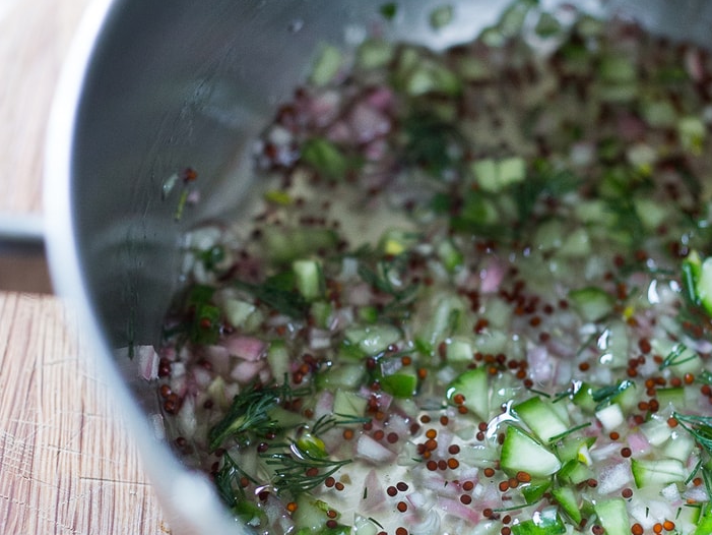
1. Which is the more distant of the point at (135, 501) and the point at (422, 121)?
The point at (422, 121).
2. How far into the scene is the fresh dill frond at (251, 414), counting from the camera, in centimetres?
About 29.4cm.
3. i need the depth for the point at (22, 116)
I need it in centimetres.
About 31.4cm.
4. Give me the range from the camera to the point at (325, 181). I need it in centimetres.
About 33.1cm.
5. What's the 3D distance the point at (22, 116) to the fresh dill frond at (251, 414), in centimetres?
About 7.3cm.
